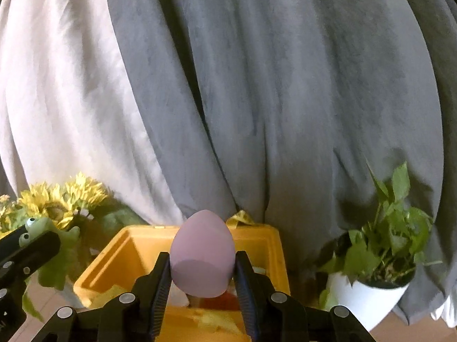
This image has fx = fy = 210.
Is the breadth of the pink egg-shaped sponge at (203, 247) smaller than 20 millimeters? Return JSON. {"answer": false}
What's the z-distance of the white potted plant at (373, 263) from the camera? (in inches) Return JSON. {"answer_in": 6.6}
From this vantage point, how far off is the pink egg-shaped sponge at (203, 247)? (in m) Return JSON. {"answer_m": 0.101}
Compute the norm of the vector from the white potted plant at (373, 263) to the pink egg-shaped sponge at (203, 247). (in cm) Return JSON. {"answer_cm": 19.9}
